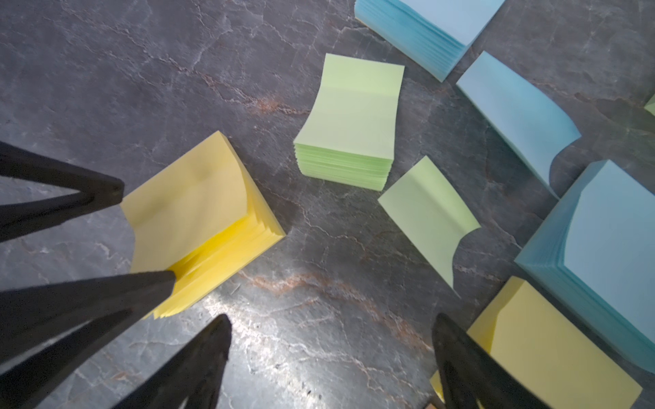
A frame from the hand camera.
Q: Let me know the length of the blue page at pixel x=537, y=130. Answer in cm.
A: Around 7.6 cm, longest side.
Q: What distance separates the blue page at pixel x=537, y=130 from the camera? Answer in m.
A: The blue page at pixel x=537, y=130 sits about 0.141 m away.
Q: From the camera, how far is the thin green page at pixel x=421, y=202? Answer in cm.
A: About 14.6 cm.
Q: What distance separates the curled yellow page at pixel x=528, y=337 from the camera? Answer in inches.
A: It's roughly 4.8 in from the lens.
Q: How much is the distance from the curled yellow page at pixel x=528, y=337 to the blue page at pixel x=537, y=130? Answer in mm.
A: Just about 112 mm.
